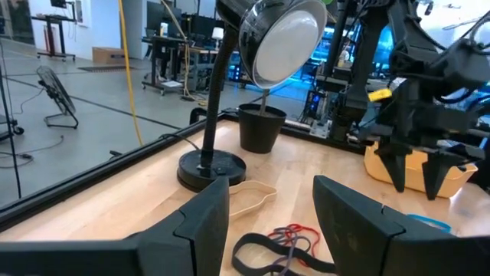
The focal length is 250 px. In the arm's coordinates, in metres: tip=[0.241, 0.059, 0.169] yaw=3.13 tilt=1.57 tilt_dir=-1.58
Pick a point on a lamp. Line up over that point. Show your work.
Lamp: at (274, 27)
Spot straight below the gripper: below the image
Offset right in the image ≈ 0.008 m
Offset up in the image ≈ 0.213 m
Image right, in the arm's axes = (cos(yaw), sin(yaw)) = (cos(3.13), sin(3.13)) = (-1.000, 0.012)
Image up, in the arm's axes = (-sin(yaw), cos(yaw)) = (-0.012, -1.000)
Move = offset right * image right + offset up * image up = 0.008 * (-1.000, 0.012) + 0.213 * (-0.012, -1.000) = (-0.011, -0.213) m
Goal = tip + move = (0.241, 0.059) + (-0.011, -0.213) = (0.230, -0.154) m
Distance to move = sqrt((-0.011)^2 + (-0.213)^2) = 0.213 m
Lined up to begin with (within 0.02 m)? 0.213 >= 0.02, so no
